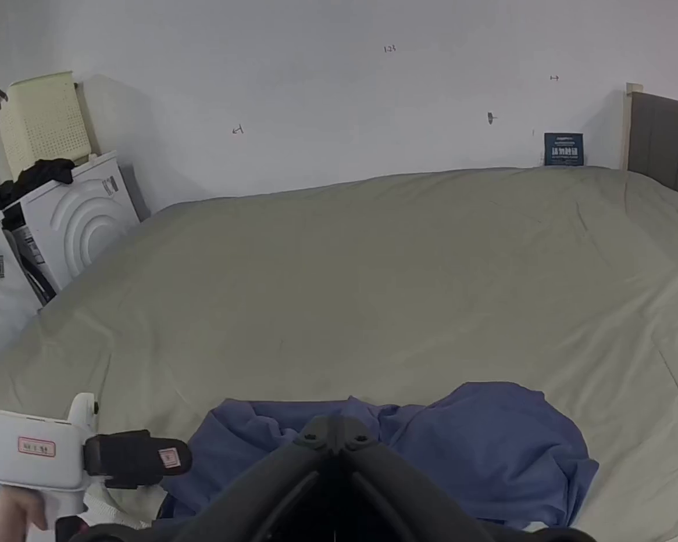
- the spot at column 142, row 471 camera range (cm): 23
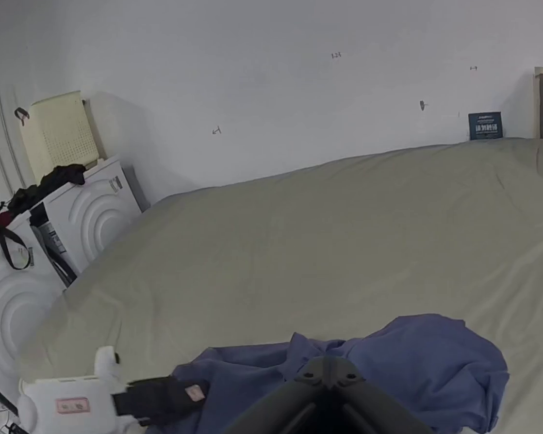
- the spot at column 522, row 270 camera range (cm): 32
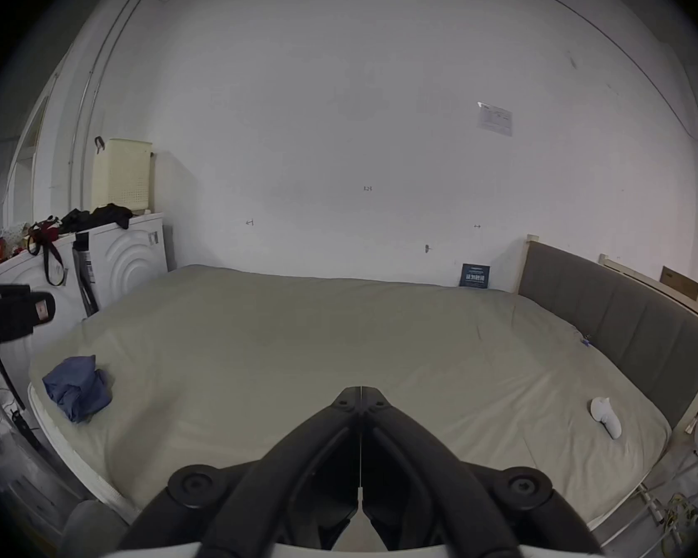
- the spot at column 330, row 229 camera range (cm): 121
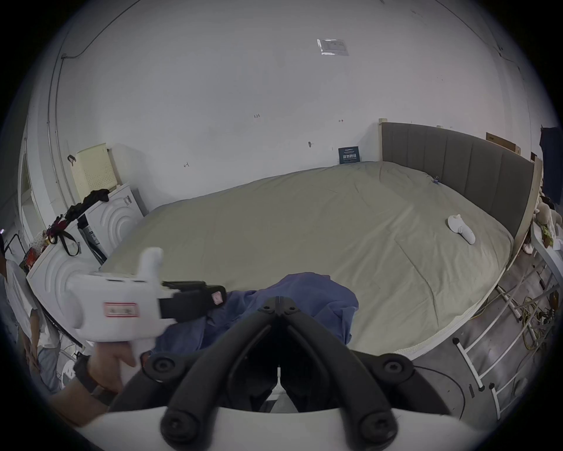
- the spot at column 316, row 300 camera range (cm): 25
